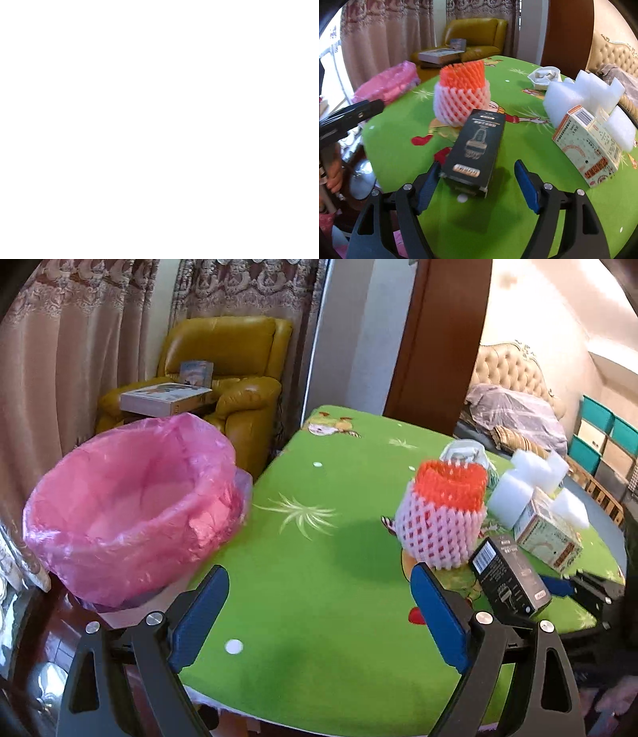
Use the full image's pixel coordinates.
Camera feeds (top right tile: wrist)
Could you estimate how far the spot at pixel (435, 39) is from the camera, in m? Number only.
1.243
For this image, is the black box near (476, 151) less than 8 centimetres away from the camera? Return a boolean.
false
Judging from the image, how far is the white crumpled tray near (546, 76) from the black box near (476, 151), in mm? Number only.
232
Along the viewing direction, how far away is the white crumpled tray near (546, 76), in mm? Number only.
219
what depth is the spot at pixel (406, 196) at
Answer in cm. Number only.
6.1
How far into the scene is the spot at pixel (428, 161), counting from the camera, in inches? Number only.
5.4
